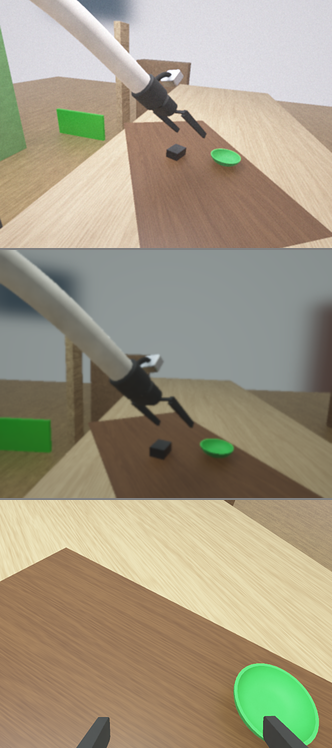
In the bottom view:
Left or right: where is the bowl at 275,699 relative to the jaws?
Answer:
right
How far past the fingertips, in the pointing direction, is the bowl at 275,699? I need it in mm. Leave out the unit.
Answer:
94
